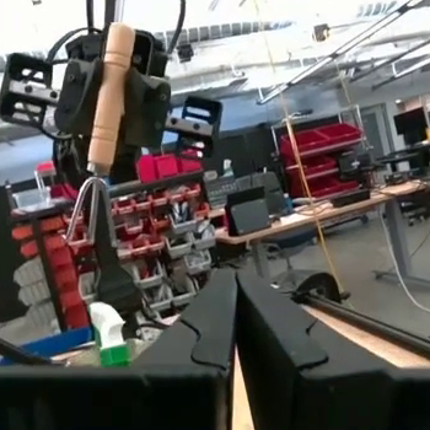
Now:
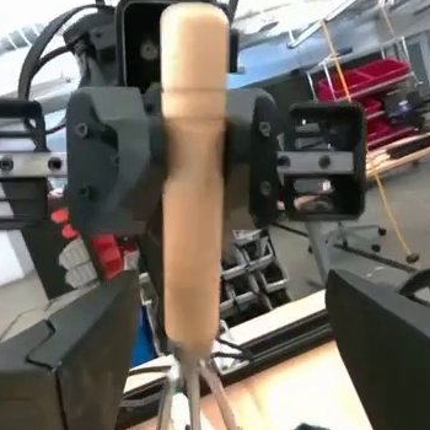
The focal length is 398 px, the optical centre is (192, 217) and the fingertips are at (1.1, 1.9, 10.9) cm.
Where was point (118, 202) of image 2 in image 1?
[79, 108]
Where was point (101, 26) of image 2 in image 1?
[89, 42]
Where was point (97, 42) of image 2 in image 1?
[86, 50]
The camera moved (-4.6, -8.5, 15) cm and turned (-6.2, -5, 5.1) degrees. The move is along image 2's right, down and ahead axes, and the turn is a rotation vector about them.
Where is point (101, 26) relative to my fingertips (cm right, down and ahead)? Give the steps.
Match in image 1: (89, 42)
Lens distortion: too large to triangulate
Depth ≈ 23.5 cm
Right of the camera = (x − centre x) × depth / focal length = (101 − 192) × 23.5 / 398 = -5.4 cm
Down from the camera = (y − centre y) × depth / focal length = (26 − 217) × 23.5 / 398 = -11.3 cm
From the fingertips = (right, down, depth) − fingertips = (-5.4, -11.3, 23.5) − (1.1, 1.9, 10.9) = (-6.5, -13.2, 12.6) cm
Between the fingers? no
